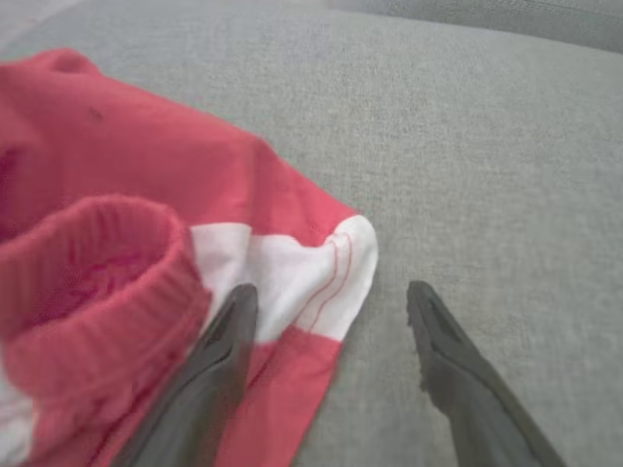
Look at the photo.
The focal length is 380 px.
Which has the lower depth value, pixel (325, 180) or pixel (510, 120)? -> pixel (325, 180)
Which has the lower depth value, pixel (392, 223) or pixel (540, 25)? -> pixel (392, 223)
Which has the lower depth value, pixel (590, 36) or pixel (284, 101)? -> pixel (284, 101)
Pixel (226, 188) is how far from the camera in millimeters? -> About 112 millimeters.
